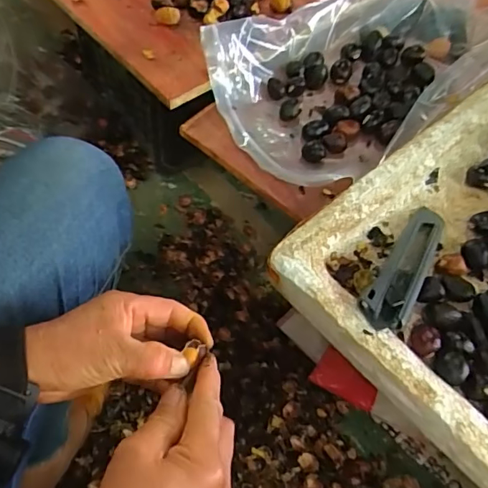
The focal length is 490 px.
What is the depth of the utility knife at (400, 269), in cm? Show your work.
Edge pixels: (440, 217), (372, 328)
Actual span parallel to the image plane ≈ 10.5 cm
Span in the image = √((440 − 372)² + (328 − 217)²) = 130 px
Depth = focal length × actual span ÷ span in the image = 490 × 10.5 ÷ 130 = 39.6 cm
